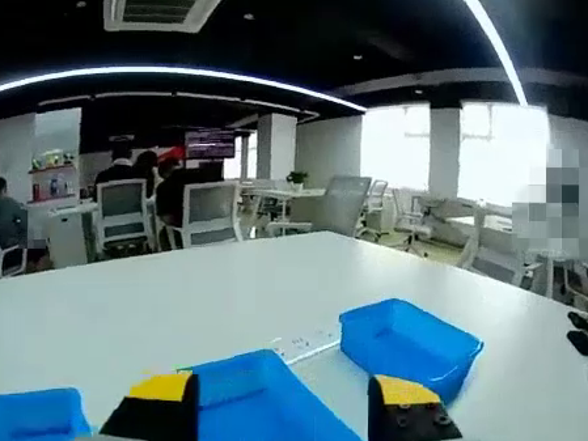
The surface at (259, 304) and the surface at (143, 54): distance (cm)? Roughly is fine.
The distance is about 342 cm.
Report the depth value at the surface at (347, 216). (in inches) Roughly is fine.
It's roughly 57 in from the lens.
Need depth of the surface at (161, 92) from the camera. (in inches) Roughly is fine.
About 158 in.
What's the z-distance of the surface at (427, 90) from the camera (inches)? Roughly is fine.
The depth is 153 in.
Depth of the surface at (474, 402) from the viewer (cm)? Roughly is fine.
It's 22 cm away.
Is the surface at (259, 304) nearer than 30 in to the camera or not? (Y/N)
Y
